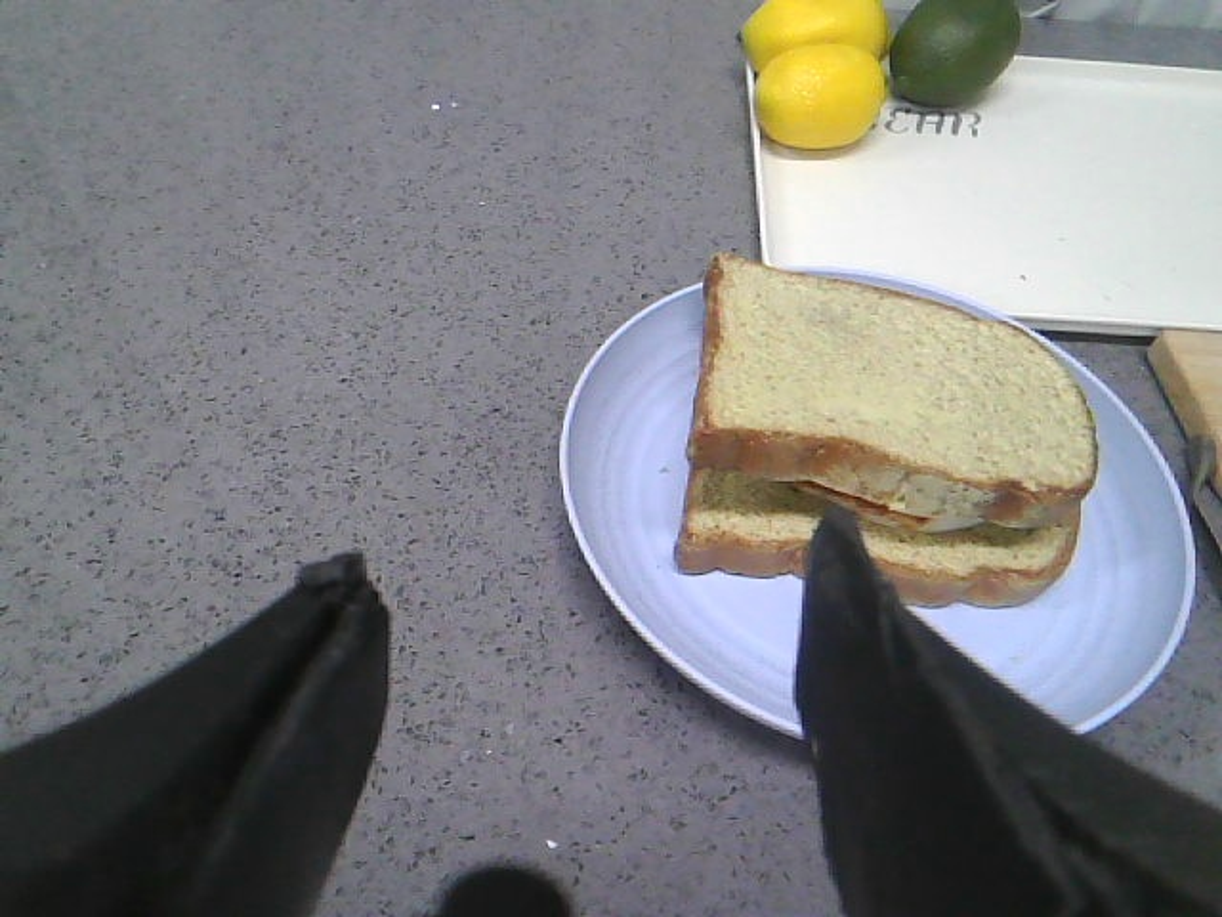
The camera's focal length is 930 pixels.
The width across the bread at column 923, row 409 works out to 0.14 m.
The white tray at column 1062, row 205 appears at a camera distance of 0.52 m.
